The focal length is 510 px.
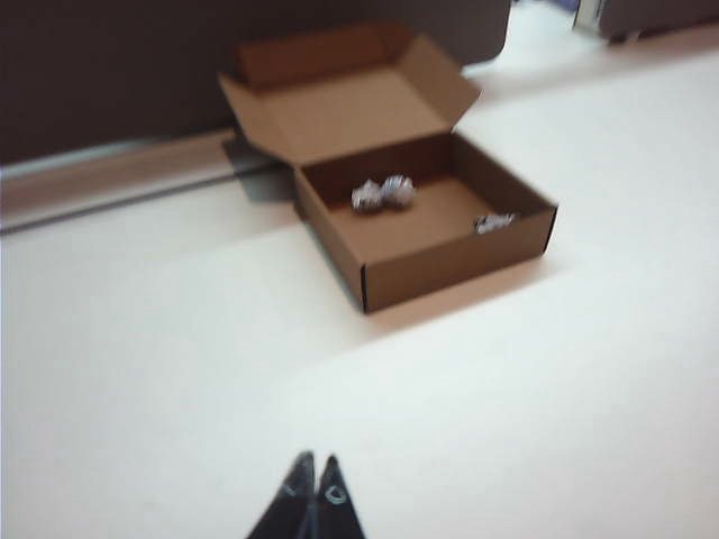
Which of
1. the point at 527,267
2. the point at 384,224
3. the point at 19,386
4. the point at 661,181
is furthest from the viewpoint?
the point at 661,181

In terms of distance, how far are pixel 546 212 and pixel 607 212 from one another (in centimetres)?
14.3

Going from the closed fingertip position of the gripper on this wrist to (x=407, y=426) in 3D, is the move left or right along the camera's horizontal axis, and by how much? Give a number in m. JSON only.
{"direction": "right", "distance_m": 0.038}

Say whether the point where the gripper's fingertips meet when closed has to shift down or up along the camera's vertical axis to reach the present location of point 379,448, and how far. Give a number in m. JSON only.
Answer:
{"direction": "down", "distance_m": 0.093}

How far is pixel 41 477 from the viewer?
367 millimetres

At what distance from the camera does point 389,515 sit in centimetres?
34.0

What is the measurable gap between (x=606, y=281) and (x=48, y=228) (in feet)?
2.005

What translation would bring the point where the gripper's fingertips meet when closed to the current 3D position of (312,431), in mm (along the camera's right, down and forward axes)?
(-34, 84, 293)

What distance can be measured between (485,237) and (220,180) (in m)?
0.364

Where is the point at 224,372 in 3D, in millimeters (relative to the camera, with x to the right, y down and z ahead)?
(-123, 86, 432)

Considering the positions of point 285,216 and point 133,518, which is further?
point 285,216

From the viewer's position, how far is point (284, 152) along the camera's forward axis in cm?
57.2

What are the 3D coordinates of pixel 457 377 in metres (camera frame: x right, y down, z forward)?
(0.073, 0.088, 0.421)

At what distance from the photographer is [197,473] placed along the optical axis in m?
0.367

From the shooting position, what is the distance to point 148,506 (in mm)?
350

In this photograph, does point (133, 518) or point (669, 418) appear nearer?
point (133, 518)

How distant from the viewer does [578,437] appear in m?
0.378

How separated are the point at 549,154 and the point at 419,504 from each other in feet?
1.657

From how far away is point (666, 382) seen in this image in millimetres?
412

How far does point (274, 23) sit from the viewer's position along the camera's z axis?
691mm

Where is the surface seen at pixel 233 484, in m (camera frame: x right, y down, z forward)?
(-0.095, 0.150, 0.359)

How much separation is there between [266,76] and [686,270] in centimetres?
55.3

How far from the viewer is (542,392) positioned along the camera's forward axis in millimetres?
408

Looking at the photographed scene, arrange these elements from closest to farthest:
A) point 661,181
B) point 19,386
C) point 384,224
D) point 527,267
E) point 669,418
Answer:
point 669,418 < point 19,386 < point 527,267 < point 384,224 < point 661,181

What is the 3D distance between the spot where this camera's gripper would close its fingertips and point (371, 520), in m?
0.275

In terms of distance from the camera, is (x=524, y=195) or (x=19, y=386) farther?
(x=524, y=195)

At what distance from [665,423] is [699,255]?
22.3cm
